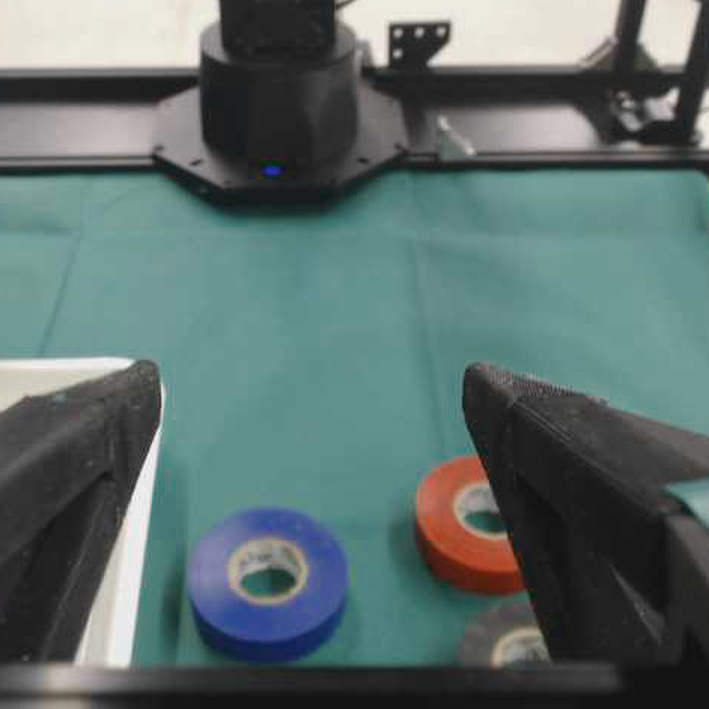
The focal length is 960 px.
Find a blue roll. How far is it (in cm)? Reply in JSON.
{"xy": [249, 626], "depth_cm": 43.1}
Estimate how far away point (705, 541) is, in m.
0.090
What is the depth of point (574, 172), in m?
0.794
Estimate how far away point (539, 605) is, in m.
0.133
